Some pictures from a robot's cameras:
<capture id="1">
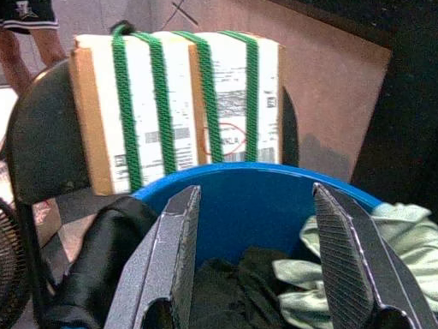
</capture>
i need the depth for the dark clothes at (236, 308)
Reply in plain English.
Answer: 35.1cm, roughly.
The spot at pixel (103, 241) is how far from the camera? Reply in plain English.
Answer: Depth: 27.2cm.
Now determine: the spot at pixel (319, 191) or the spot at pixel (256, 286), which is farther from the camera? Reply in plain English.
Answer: The spot at pixel (256, 286) is the farther one.
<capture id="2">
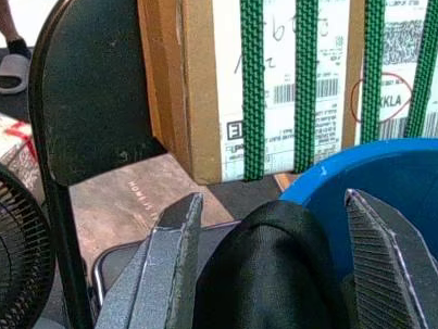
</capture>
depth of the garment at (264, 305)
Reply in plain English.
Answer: Somewhere near 19.6cm.
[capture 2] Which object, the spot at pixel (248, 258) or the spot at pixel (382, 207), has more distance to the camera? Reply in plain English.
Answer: The spot at pixel (248, 258) is further away.
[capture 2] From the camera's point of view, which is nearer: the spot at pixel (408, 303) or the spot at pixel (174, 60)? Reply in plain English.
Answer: The spot at pixel (408, 303), it seems.
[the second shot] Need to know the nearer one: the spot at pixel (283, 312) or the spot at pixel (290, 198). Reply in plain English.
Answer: Looks like the spot at pixel (283, 312).
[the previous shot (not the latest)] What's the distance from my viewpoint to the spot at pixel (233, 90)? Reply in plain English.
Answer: It's about 40.2cm away.
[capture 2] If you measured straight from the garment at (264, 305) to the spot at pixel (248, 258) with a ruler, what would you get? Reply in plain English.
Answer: approx 2.5cm
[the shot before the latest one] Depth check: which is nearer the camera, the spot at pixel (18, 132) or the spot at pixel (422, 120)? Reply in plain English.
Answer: It looks like the spot at pixel (422, 120) is nearer.
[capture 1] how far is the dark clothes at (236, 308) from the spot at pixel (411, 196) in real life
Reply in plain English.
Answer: Somewhere around 22.2cm.
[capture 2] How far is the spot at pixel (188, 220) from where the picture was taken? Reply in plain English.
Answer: Approximately 9.3cm.
